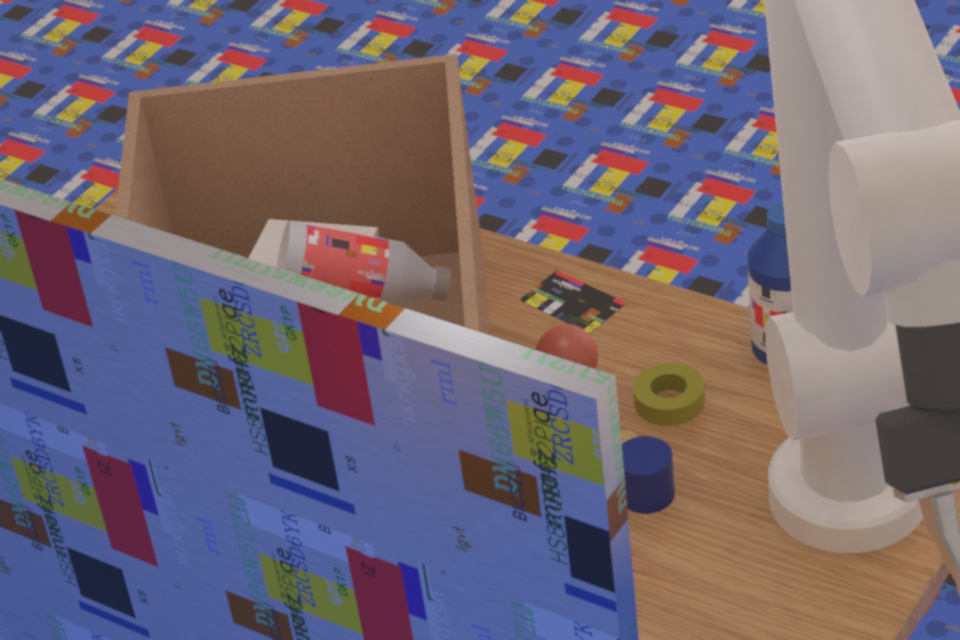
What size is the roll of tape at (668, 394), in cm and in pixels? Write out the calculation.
True size ≈ 6.2 cm
Edges: (633, 394), (704, 394)
Size in the image = 704 - 633 = 71 px
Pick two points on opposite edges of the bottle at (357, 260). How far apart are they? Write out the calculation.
True size ≈ 15.6 cm
Edges: (282, 236), (448, 289)
Size in the image = sqrt((448 - 282)^2 + (289 - 236)^2) = 174 px
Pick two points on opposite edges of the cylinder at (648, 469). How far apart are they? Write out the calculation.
True size ≈ 6.3 cm
Edges: (645, 436), (652, 512)
Size in the image = sqrt((652 - 645)^2 + (512 - 436)^2) = 76 px
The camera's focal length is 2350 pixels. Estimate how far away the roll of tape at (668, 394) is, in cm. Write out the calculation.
Distance from the camera = focal length * true size / size in the image = 2350 * 6.2 / 71 = 205.2 cm
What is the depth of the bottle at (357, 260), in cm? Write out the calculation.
Distance from the camera = focal length * true size / size in the image = 2350 * 15.6 / 174 = 210.7 cm
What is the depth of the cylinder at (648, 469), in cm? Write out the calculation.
Distance from the camera = focal length * true size / size in the image = 2350 * 6.3 / 76 = 194.8 cm
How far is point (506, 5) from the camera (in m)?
4.052
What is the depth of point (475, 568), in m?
1.360
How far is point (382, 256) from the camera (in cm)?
206.2
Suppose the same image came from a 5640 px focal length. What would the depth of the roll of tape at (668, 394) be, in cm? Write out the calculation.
Distance from the camera = focal length * true size / size in the image = 5640 * 6.2 / 71 = 492.5 cm
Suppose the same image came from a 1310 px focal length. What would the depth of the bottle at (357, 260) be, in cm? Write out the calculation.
Distance from the camera = focal length * true size / size in the image = 1310 * 15.6 / 174 = 117.4 cm
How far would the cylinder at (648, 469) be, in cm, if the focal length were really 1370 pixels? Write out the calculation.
Distance from the camera = focal length * true size / size in the image = 1370 * 6.3 / 76 = 113.6 cm
